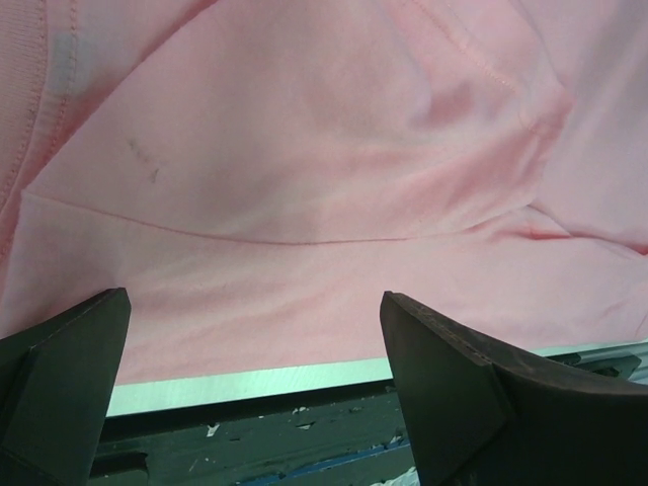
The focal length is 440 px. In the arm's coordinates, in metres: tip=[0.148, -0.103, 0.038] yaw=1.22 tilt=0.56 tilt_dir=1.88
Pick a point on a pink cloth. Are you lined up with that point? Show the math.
Pink cloth: at (262, 161)
Where the gripper would land: (220, 256)
Gap right in the image: about 0.018 m
Gap up in the image: about 0.036 m
Image right, in the arm's axes = (cos(yaw), sin(yaw)) = (cos(1.22), sin(1.22)) = (0.344, 0.939)
Image up, in the arm's axes = (-sin(yaw), cos(yaw)) = (-0.939, 0.344)
Move = gap right * image right + gap up * image up = 0.018 * (0.344, 0.939) + 0.036 * (-0.939, 0.344) = (-0.028, 0.029) m
Target = tip + move = (0.148, -0.103) + (-0.028, 0.029) = (0.120, -0.074) m
Distance to move = sqrt((-0.028)^2 + 0.029^2) = 0.040 m
Lined up (within 0.02 m)? 0.040 >= 0.02, so no
